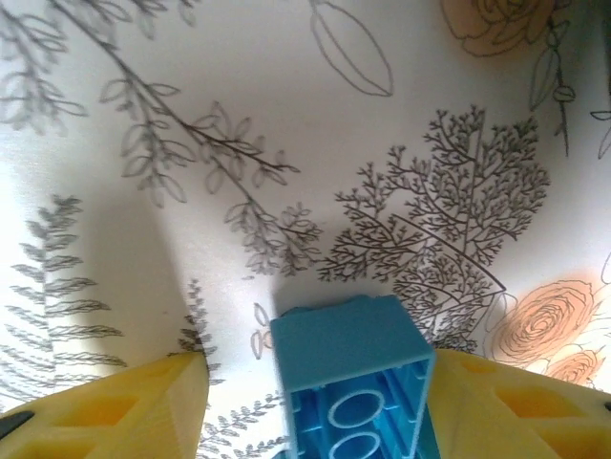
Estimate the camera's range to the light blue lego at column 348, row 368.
approximately 7.3 centimeters
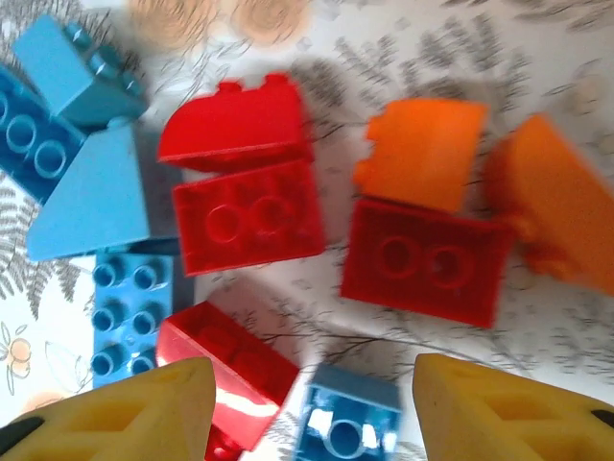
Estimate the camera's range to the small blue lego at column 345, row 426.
approximately 12.6 centimeters
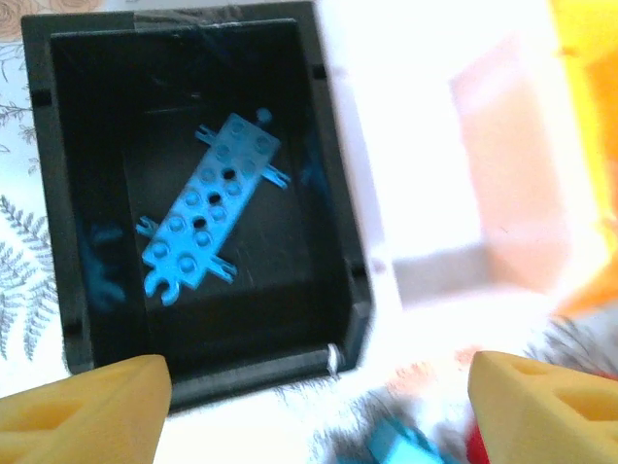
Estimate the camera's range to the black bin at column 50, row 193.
approximately 14.3 centimeters
